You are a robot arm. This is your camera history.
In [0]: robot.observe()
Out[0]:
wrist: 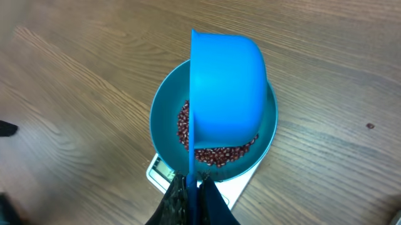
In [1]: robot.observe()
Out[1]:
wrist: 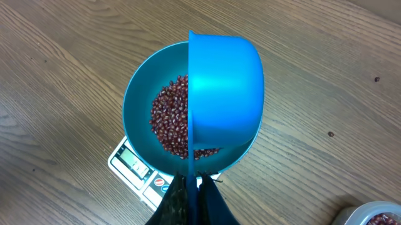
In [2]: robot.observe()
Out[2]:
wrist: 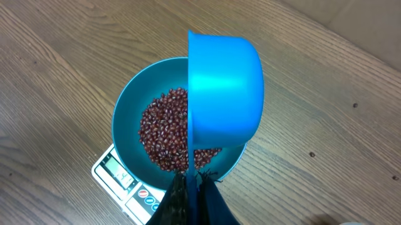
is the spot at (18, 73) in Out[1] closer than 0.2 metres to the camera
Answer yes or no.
no
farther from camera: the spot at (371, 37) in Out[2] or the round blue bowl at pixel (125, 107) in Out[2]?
spot at (371, 37) in Out[2]
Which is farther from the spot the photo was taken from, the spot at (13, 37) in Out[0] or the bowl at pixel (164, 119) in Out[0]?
spot at (13, 37) in Out[0]
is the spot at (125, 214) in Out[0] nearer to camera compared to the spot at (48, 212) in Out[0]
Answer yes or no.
yes
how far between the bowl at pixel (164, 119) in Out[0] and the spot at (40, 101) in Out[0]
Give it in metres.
0.444
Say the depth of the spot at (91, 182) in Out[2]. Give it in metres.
0.328
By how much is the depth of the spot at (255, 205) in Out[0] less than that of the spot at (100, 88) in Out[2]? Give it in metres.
0.070
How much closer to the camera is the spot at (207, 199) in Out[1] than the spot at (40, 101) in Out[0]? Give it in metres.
0.473
